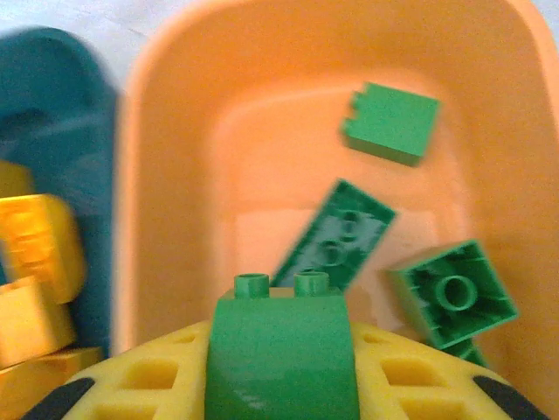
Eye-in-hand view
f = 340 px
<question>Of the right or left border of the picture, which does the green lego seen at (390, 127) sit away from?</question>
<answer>left</answer>
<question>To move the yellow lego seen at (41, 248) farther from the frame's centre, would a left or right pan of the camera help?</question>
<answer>right</answer>
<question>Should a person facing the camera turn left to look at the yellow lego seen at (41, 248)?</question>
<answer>no</answer>
